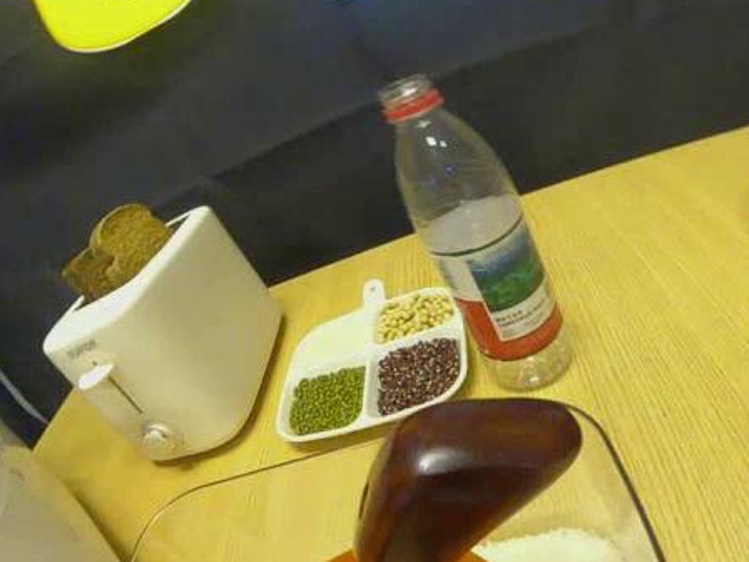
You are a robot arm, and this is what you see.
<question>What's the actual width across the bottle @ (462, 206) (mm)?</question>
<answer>56 mm wide.</answer>
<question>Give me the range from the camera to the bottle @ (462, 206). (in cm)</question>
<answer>It's about 27.5 cm away.</answer>
